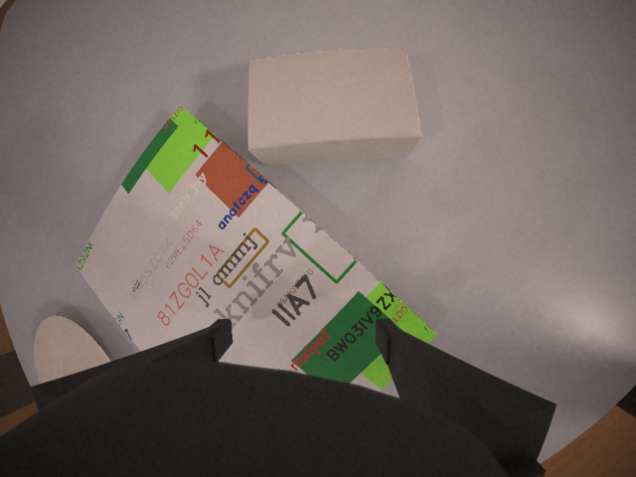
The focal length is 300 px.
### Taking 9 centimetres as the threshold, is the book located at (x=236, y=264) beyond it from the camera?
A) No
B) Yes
B

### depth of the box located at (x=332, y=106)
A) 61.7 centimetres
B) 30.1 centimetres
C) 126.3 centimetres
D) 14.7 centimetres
D

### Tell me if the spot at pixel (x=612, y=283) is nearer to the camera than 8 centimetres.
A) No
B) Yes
A

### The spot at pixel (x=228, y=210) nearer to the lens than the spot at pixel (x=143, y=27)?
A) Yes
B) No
A

